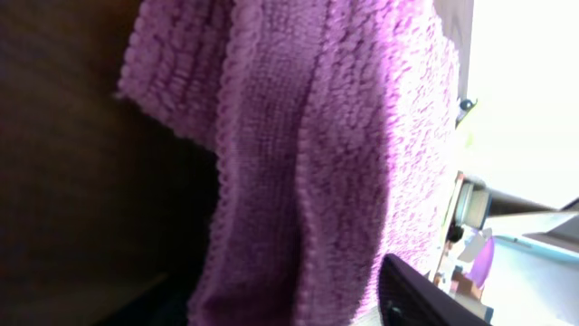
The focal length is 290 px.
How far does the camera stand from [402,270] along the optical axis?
78 mm

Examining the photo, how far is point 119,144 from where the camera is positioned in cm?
6.2

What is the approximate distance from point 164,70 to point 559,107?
0.827 metres

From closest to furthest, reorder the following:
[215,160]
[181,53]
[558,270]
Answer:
[181,53] → [215,160] → [558,270]

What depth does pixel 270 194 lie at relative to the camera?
0.078 m

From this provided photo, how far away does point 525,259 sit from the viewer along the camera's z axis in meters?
2.818

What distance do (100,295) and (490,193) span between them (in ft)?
4.934

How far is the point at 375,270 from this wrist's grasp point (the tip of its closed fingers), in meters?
0.029

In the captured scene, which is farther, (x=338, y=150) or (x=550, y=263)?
(x=550, y=263)

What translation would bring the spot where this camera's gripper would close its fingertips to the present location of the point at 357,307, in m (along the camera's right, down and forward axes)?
(0.023, 0.014, 0.001)

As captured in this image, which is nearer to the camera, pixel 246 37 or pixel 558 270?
pixel 246 37

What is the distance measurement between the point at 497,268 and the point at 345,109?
3635 millimetres

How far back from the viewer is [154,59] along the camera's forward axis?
0.198ft

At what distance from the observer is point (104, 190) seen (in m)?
0.062

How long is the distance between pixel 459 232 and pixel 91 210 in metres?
1.464

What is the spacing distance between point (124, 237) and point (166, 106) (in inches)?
1.26

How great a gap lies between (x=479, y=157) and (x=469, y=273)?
39.15 inches

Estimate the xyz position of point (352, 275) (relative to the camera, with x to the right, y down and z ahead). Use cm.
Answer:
(1.9, 3.5, 9.3)

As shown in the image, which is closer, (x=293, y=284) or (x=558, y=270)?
(x=293, y=284)

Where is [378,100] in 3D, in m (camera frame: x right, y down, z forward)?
(0.025, -0.018, 0.085)

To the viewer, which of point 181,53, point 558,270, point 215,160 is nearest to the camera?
point 181,53

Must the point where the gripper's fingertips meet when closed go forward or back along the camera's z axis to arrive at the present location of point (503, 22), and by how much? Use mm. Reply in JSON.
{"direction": "forward", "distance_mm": 372}

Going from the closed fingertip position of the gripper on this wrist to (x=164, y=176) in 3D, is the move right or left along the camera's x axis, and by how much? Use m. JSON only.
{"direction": "left", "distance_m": 0.030}

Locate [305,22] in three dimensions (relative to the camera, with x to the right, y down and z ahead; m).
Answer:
(0.003, -0.034, 0.069)

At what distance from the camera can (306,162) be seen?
8.0 centimetres

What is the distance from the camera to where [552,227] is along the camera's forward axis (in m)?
1.569

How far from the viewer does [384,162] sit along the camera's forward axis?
89mm
